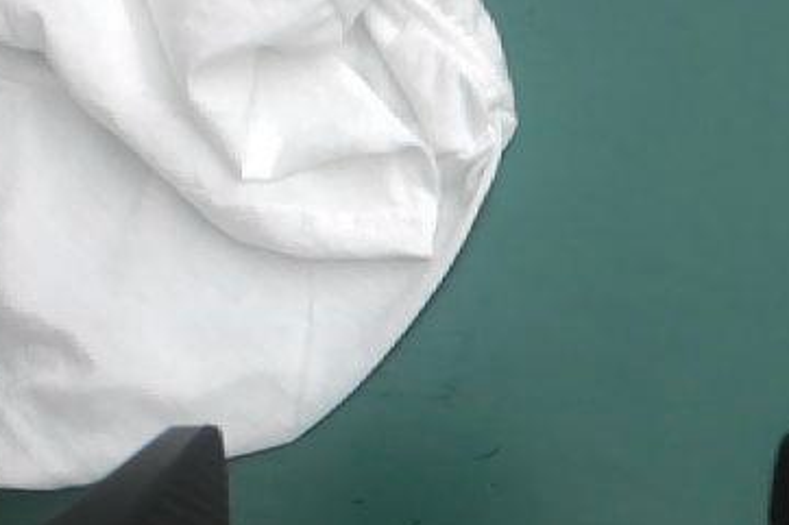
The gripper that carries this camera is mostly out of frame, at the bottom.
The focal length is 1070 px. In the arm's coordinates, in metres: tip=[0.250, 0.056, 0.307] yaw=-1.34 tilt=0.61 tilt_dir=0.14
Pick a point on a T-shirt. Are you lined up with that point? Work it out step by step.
T-shirt: pixel (162, 99)
Spot straight below the gripper: (442, 496)
Offset right in the picture ≈ -0.094 m
Offset up in the picture ≈ 0.122 m
Picture right, in the arm's axes = (cos(yaw), sin(yaw)) = (cos(-1.34), sin(-1.34)) = (0.229, -0.973)
Picture up, in the arm's axes = (-sin(yaw), cos(yaw)) = (0.973, 0.229)
Move = offset right * picture right + offset up * picture up = -0.094 * (0.229, -0.973) + 0.122 * (0.973, 0.229) = (0.097, 0.119) m
Goal = tip + move = (0.250, 0.056) + (0.097, 0.119) = (0.347, 0.175) m
Length of the move = sqrt(0.097^2 + 0.119^2) = 0.154 m
Lined up (within 0.02 m)? 0.154 >= 0.02, so no
